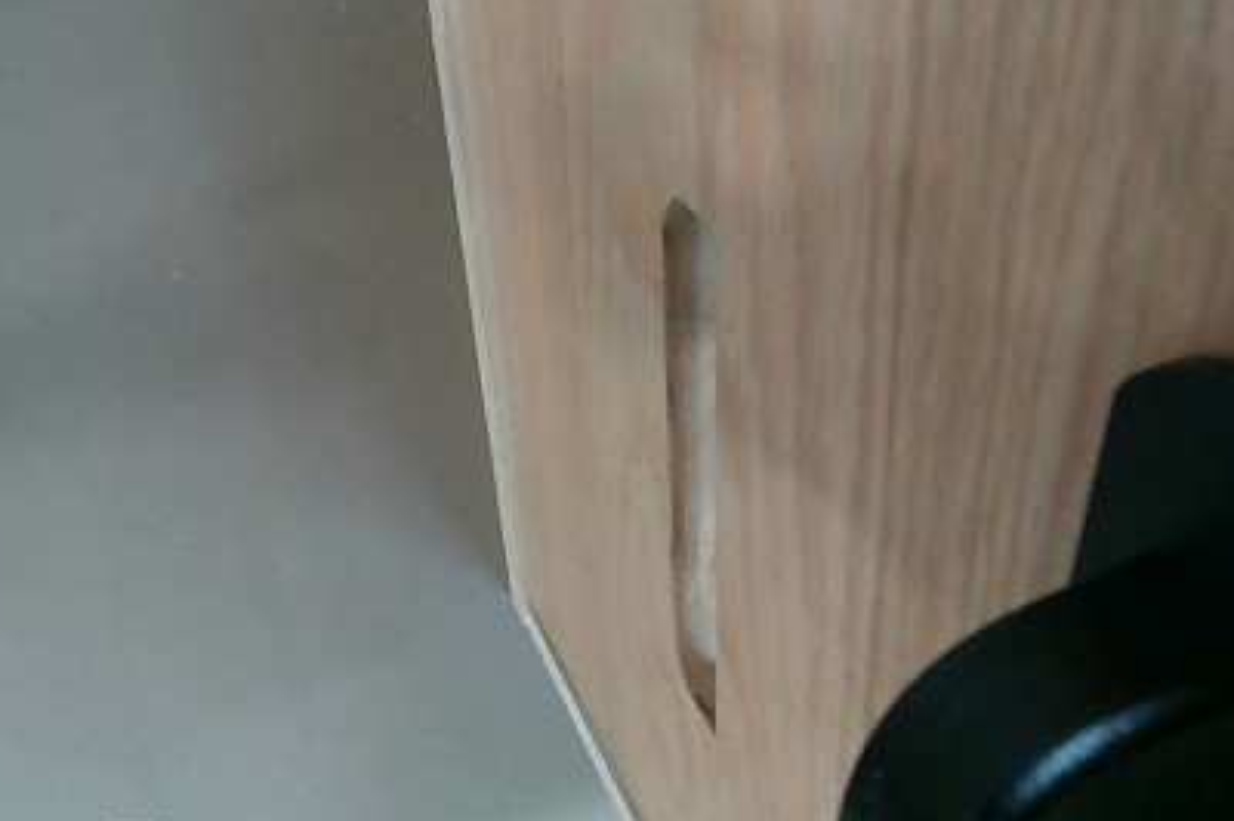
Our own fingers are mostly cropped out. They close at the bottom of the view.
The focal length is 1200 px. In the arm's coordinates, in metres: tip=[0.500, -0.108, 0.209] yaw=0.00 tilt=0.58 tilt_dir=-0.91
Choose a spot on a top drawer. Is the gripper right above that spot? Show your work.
Top drawer: pixel (1056, 106)
Going straight down, the gripper lands at: (258, 184)
Error right in the picture ≈ 0.053 m
Error up in the picture ≈ 0.095 m
Picture right, in the arm's axes = (cos(yaw), sin(yaw)) = (cos(0.00), sin(0.00)) = (1.000, 0.000)
Picture up, in the arm's axes = (-sin(yaw), cos(yaw)) = (0.000, 1.000)
Move = error right * picture right + error up * picture up = 0.053 * (1.000, 0.000) + 0.095 * (0.000, 1.000) = (0.053, 0.095) m
Goal = tip + move = (0.500, -0.108) + (0.053, 0.095) = (0.553, -0.013) m
Distance to move = sqrt(0.053^2 + 0.095^2) = 0.109 m
Lined up (within 0.02 m)? 0.109 >= 0.02, so no
